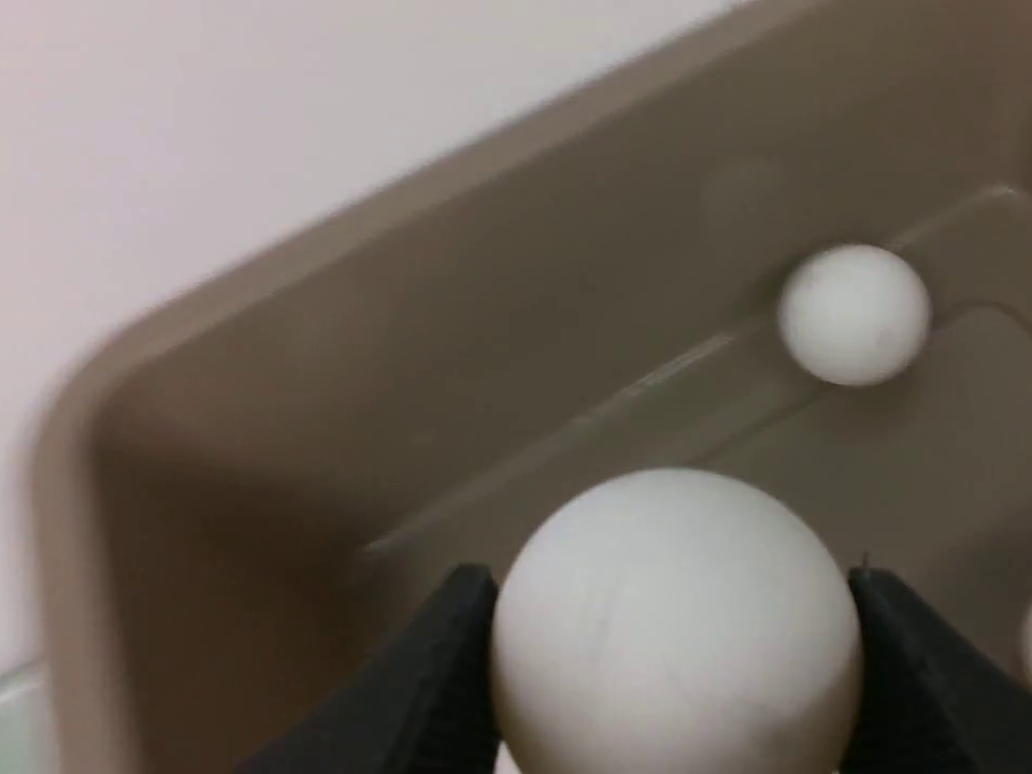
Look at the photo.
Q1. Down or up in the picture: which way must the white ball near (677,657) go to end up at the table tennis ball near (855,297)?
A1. Up

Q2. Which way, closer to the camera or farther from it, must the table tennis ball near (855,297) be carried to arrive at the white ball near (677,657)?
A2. Closer

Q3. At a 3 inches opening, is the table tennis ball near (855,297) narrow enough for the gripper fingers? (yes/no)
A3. Yes

